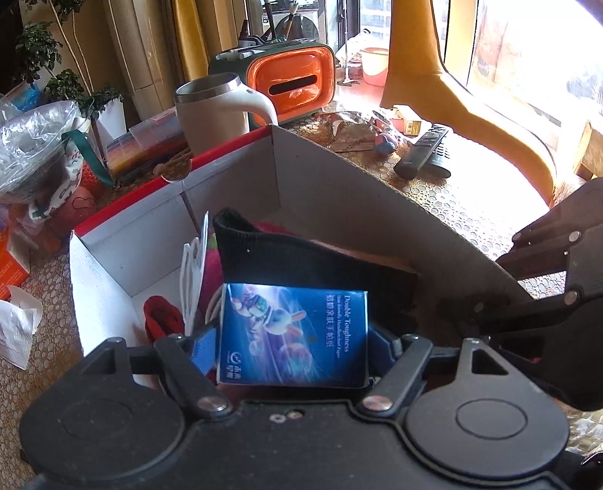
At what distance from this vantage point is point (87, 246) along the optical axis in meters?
0.186

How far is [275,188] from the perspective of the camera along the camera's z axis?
29.2cm

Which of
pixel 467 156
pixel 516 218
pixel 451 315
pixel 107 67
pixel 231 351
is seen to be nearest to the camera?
pixel 231 351

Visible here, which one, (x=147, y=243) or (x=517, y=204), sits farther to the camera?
(x=517, y=204)

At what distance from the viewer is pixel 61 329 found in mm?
234

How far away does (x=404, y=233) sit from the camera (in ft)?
0.586

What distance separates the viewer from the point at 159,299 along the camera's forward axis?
0.688 ft

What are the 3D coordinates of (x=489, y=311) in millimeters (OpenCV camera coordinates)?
(108, 30, 129)

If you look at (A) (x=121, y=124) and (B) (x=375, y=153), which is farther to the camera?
(A) (x=121, y=124)

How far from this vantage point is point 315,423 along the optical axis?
5.4 cm

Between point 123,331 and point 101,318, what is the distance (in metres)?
0.031

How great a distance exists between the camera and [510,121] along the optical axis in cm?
57.8

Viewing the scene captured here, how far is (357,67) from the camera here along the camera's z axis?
2.034 metres

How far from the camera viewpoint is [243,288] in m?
0.132

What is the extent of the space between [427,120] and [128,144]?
79.1 centimetres

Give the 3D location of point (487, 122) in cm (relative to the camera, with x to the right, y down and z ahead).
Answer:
(53.0, -37.3, 58.0)

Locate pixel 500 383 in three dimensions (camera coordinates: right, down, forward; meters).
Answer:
(0.057, 0.035, 0.057)

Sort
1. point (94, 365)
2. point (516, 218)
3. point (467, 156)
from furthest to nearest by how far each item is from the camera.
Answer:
point (467, 156), point (516, 218), point (94, 365)

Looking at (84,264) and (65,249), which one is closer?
(84,264)

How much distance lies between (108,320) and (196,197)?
0.129m

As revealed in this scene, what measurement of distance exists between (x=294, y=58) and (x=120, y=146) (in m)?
0.331

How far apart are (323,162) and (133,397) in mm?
202

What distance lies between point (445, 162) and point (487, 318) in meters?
0.289
